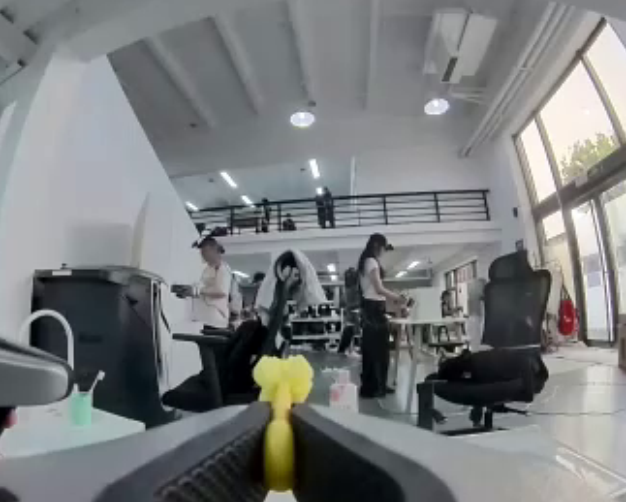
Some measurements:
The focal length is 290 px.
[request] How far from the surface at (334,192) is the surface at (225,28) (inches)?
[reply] 174.0 in
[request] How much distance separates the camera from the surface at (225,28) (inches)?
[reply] 174.6 in
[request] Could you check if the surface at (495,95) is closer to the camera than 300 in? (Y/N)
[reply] Y
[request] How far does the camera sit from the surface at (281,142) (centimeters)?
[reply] 697.4 cm
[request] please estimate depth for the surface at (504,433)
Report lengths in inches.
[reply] 26.1 in
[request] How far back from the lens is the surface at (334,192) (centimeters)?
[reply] 733.0 cm
